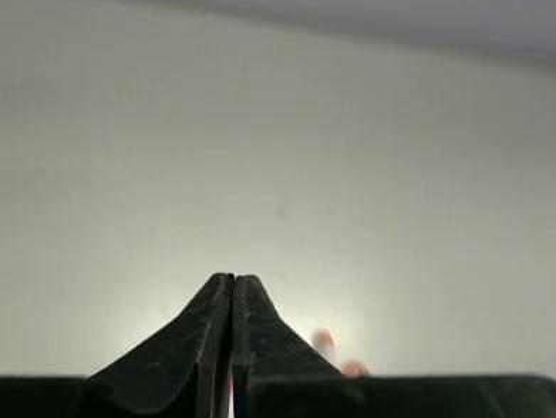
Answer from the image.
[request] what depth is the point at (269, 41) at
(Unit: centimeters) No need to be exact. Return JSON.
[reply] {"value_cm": 54}
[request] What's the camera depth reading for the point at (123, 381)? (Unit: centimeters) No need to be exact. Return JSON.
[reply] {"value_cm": 7}
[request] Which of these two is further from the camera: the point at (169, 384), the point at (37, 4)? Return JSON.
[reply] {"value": "point at (37, 4)"}
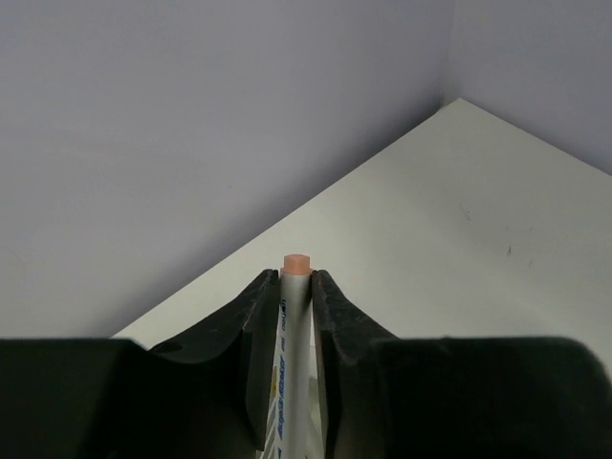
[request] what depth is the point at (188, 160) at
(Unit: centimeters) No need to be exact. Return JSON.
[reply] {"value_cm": 32}
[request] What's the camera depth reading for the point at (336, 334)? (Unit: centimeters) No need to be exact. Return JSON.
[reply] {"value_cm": 8}
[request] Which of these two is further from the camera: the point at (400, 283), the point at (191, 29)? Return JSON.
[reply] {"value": "point at (400, 283)"}
